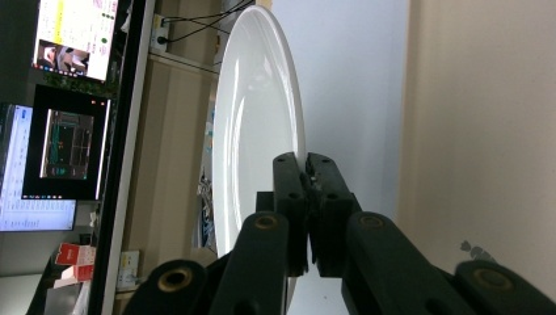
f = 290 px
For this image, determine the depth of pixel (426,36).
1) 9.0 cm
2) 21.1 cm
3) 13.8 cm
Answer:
2
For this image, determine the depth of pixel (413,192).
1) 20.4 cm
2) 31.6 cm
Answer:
1
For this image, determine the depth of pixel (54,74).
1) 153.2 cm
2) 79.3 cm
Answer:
1
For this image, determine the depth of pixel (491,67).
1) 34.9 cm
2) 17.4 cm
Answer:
2
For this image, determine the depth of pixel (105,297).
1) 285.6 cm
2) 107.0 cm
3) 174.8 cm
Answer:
2
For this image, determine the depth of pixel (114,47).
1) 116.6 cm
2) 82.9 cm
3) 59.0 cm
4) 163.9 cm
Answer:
4
